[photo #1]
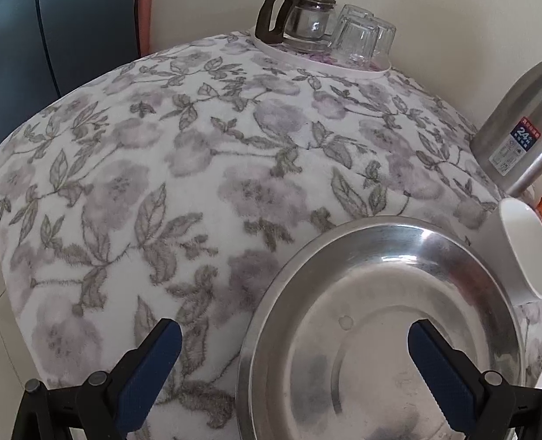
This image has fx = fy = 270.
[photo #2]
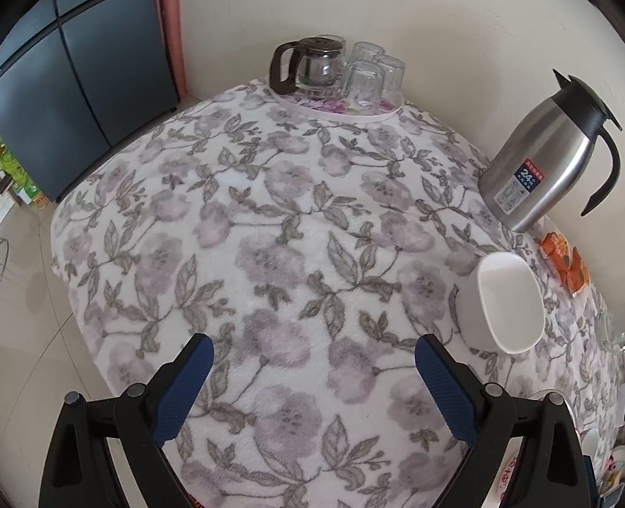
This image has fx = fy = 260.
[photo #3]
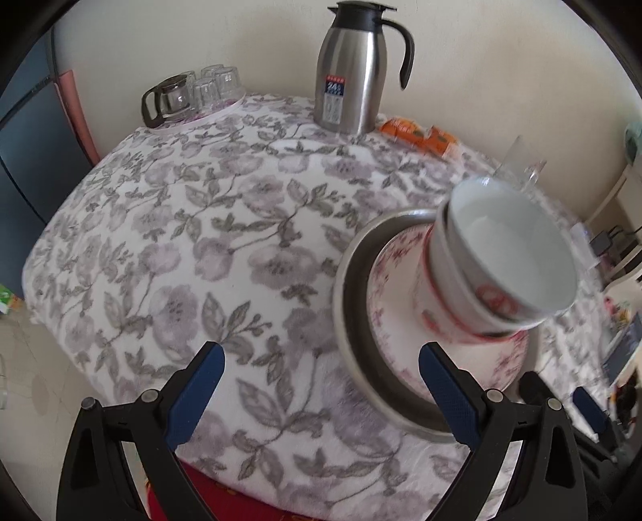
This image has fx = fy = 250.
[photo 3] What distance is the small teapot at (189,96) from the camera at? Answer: ~385 mm.
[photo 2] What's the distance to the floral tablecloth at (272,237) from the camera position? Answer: ~279 mm.
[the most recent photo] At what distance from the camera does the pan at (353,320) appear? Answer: ~185 mm.
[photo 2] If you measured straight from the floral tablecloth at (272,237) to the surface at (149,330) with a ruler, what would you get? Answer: ~170 mm.
